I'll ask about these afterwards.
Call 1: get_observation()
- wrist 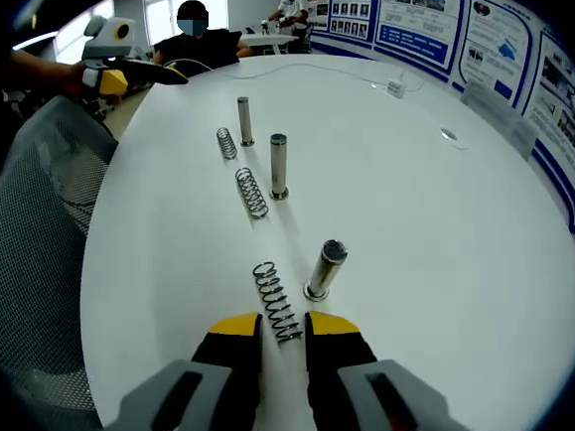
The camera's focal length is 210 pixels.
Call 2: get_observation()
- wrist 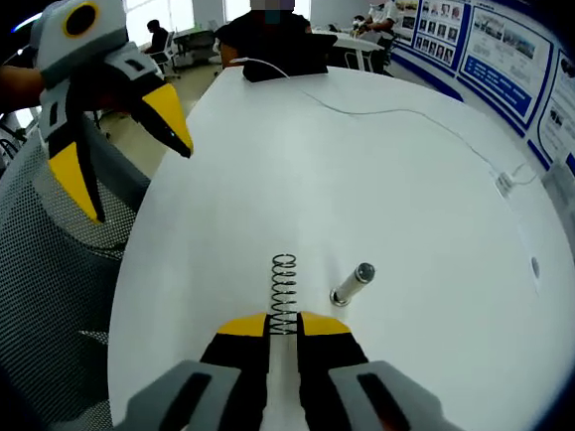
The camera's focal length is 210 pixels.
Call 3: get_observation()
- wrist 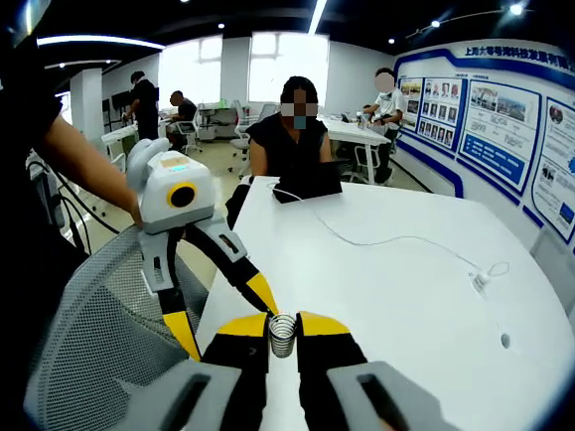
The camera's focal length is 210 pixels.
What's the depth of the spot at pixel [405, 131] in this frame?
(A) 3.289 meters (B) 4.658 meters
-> A
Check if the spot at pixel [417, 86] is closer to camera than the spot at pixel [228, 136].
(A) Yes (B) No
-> A
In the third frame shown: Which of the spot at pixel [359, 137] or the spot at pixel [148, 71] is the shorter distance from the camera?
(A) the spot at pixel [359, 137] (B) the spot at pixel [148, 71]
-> A
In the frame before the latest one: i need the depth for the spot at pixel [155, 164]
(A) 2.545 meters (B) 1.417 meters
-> B
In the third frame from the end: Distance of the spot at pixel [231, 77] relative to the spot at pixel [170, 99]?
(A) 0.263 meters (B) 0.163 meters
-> B
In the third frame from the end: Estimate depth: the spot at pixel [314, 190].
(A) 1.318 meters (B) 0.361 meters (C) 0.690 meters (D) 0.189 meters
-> D
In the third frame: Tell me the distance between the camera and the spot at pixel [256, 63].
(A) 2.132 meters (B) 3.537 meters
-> B
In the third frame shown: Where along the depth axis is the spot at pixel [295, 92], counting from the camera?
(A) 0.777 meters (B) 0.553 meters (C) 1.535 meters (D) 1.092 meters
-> A
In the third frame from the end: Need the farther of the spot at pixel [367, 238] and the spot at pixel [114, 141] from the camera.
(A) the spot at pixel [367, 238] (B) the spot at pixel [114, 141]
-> B
